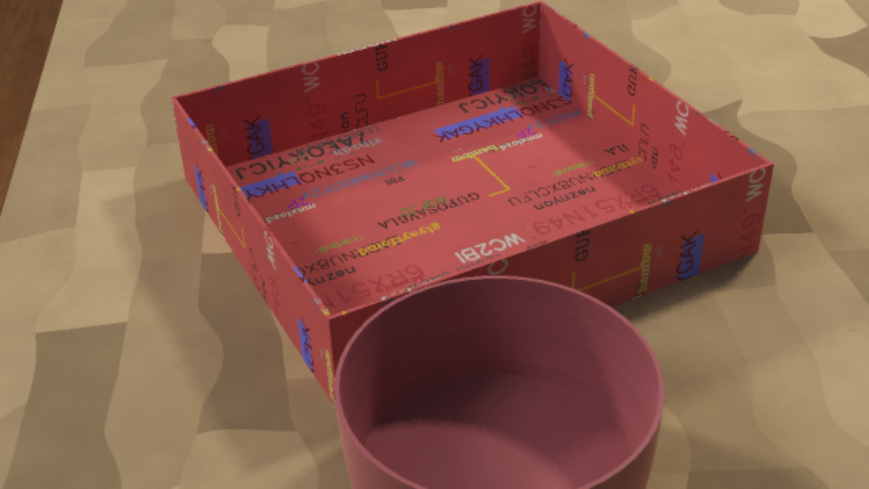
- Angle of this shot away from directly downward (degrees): 53
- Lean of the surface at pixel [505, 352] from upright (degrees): 6
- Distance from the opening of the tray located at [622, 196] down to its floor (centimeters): 5.0
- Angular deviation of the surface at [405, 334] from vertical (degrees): 3
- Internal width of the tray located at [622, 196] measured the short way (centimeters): 20.2
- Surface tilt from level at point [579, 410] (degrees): 0
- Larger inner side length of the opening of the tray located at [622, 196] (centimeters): 22.6
